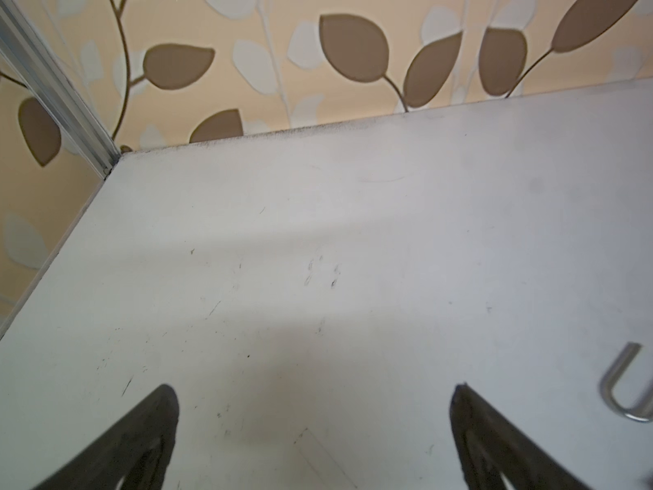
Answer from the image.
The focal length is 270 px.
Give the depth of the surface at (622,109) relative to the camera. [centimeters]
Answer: 38.0 cm
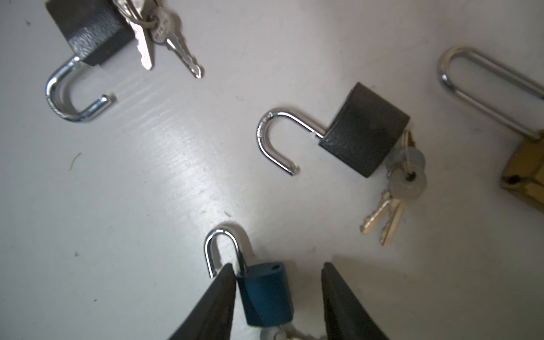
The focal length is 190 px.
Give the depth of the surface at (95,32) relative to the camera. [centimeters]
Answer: 9.4 cm
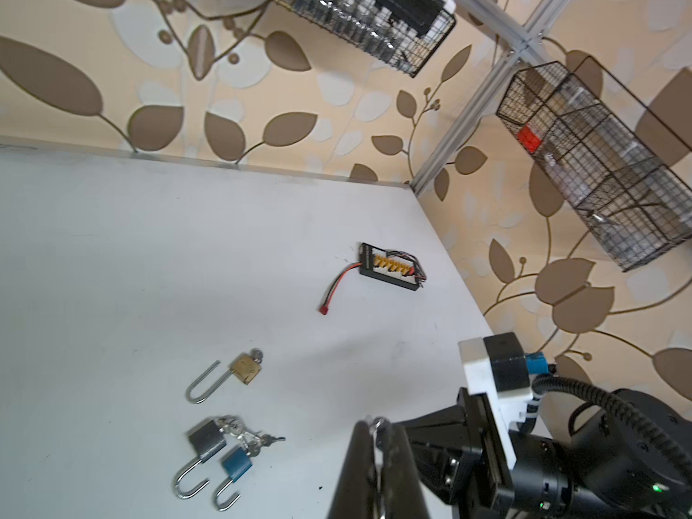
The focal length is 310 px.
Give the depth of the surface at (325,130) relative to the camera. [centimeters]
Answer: 68.3 cm
